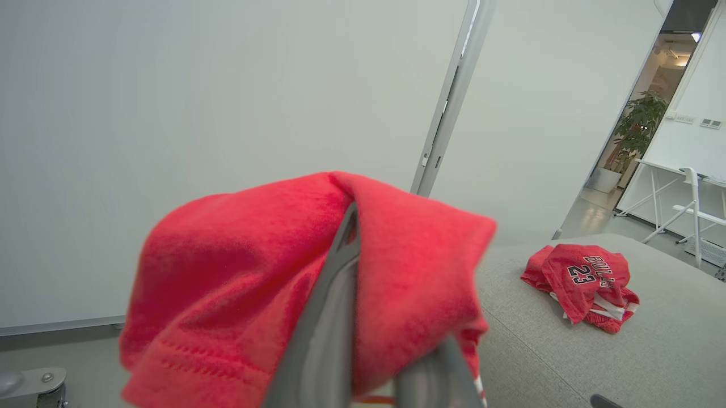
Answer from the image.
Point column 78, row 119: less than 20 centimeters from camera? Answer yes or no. No.
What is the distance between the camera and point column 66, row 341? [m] Its depth is about 0.526 meters.
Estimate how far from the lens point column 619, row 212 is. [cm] Roughly 376.2 centimeters.
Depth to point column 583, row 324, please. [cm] Depth: 43.2 centimeters.
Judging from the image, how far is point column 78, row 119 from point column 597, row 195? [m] Just about 5.291 meters.
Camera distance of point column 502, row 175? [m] 0.971 meters or so.
